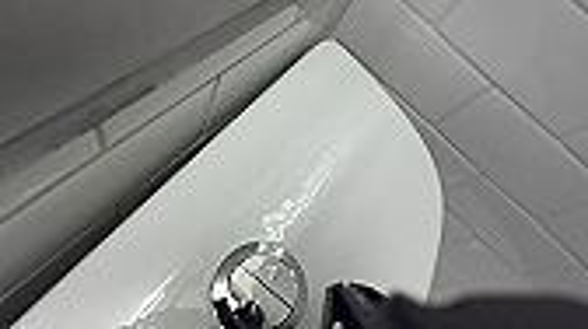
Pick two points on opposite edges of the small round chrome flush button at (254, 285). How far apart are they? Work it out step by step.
Physical size ≈ 5.4 cm
Edge pixels: (215, 285), (306, 285)
Apparent size = 306 − 215 = 91 px
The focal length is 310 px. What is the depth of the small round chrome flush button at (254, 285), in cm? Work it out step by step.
Distance = focal length × physical size / apparent size = 310 × 5.4 / 91 = 18.4 cm
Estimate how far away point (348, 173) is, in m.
0.243
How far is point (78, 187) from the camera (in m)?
0.151
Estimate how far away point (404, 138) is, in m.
0.282
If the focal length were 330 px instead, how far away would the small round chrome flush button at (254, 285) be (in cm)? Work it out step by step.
Distance = focal length × physical size / apparent size = 330 × 5.4 / 91 = 19.6 cm
